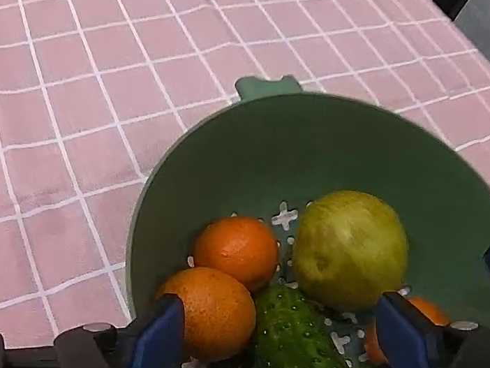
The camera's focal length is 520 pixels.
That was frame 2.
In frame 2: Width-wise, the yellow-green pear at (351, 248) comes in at 0.06 m.
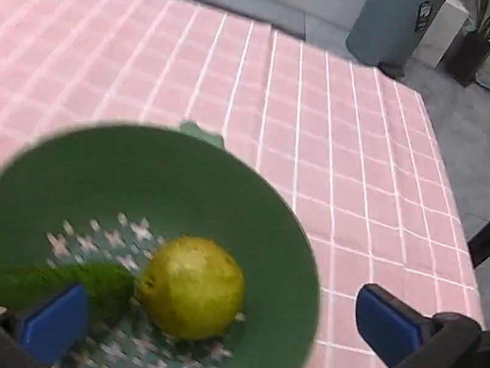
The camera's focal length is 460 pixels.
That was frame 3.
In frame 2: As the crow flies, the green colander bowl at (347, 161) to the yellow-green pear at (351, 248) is 0.06 m.
